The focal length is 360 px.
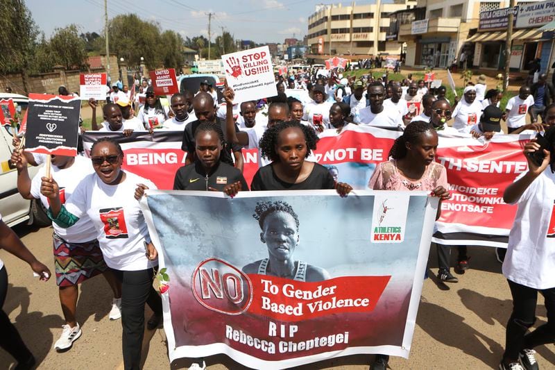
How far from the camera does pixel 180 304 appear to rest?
2730 mm

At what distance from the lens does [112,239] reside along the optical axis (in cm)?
263

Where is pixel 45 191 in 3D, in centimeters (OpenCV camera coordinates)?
(-152, 4, 236)

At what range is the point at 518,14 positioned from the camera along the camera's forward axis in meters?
29.8

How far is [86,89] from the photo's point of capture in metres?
6.91

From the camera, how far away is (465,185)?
411 cm

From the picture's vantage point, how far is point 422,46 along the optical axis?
4550 centimetres

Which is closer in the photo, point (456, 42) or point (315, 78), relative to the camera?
point (315, 78)

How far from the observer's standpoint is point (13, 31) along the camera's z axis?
19.8 meters

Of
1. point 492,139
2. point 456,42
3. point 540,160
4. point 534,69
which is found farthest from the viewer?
point 456,42

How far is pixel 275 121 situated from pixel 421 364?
2.81 metres

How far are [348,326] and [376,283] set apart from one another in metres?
0.39

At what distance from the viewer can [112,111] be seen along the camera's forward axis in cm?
528

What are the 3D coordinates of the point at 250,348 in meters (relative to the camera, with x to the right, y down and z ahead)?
(-0.20, 1.22, 2.69)

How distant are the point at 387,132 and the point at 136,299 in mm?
3403

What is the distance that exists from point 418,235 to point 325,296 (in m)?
0.79

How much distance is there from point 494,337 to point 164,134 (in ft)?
14.4

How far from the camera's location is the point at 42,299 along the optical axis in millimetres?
3973

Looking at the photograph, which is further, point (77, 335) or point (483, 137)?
point (483, 137)

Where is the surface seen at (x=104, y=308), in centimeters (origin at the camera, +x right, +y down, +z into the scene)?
(-182, 130, 379)

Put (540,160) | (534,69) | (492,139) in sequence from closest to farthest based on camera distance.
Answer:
(540,160) → (492,139) → (534,69)

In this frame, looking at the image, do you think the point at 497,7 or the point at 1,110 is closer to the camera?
the point at 1,110

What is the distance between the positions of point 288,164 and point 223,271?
0.91 m
